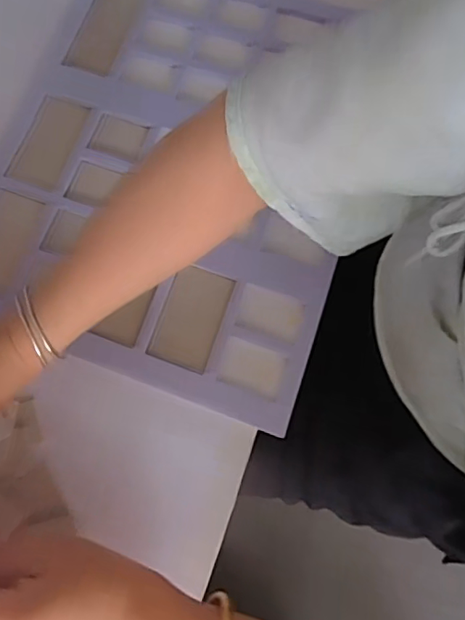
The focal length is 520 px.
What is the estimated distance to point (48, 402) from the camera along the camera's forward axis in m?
0.456

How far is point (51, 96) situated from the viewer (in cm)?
49.8

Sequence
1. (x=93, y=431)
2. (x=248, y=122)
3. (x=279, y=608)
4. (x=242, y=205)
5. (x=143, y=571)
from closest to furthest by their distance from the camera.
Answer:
(x=248, y=122), (x=242, y=205), (x=143, y=571), (x=93, y=431), (x=279, y=608)

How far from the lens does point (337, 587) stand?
1.225 metres

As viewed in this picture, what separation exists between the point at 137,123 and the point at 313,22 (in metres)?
0.215

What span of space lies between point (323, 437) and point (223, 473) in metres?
0.126

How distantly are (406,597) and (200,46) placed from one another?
118.0 cm

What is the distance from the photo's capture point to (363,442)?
20.61 inches

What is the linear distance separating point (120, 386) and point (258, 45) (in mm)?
370

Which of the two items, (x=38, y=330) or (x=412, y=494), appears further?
(x=412, y=494)

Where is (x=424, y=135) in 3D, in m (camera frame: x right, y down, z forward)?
(0.082, -0.076, 0.226)

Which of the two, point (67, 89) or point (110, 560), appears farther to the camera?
point (67, 89)

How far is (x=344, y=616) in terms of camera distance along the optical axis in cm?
120.2

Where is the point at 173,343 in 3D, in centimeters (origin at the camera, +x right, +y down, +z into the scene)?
(-5.4, 2.8, 46.2)

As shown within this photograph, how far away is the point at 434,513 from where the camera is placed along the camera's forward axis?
0.511 metres

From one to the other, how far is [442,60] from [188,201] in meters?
0.153

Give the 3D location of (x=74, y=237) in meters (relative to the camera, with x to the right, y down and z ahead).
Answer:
(-0.148, -0.068, 0.463)

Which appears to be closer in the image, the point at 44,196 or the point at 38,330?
the point at 38,330

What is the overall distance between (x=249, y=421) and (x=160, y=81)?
341mm

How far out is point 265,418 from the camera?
0.459m

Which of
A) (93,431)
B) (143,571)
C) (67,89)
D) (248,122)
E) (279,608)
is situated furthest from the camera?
(279,608)

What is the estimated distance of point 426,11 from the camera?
8.04 inches

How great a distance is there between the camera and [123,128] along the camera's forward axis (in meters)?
0.489
